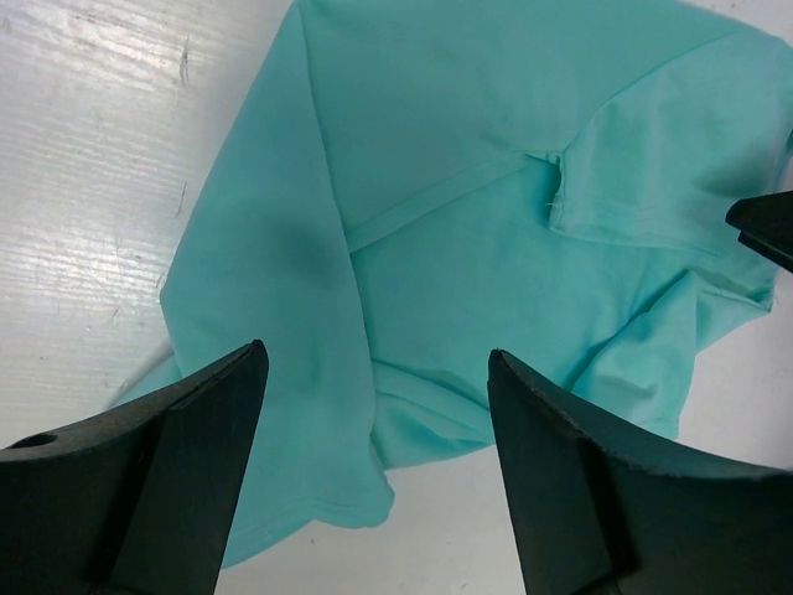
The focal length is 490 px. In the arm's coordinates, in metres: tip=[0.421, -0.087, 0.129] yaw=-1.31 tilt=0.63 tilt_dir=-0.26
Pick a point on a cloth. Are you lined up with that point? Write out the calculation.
Cloth: at (450, 180)
Spot straight below the gripper: (317, 276)
Error right in the picture ≈ 0.075 m
Error up in the picture ≈ 0.041 m
Picture right, in the arm's axes = (cos(yaw), sin(yaw)) = (cos(-1.31), sin(-1.31)) = (0.258, -0.966)
Picture up, in the arm's axes = (-sin(yaw), cos(yaw)) = (0.966, 0.258)
Move = error right * picture right + error up * picture up = 0.075 * (0.258, -0.966) + 0.041 * (0.966, 0.258) = (0.059, -0.062) m
New position = tip + move = (0.421, -0.087) + (0.059, -0.062) = (0.480, -0.149) m
Length of the move = sqrt(0.059^2 + (-0.062)^2) = 0.086 m
Lined up (within 0.02 m)? 0.086 >= 0.02, so no
